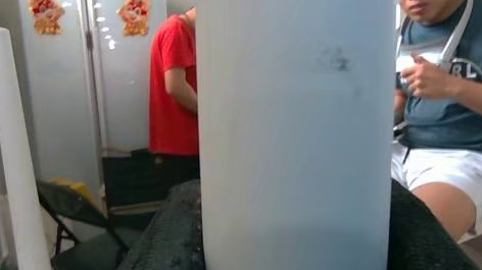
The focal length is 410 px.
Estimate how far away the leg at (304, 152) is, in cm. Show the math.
Physical size ≈ 2.9 cm
Endpoints: (201, 152), (389, 152)
Size in the image = 389 − 201 = 188 px
Distance = focal length × physical size / size in the image = 410 × 2.9 / 188 = 6.3 cm
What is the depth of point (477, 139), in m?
1.109
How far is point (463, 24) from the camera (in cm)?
108.6
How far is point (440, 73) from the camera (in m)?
0.966
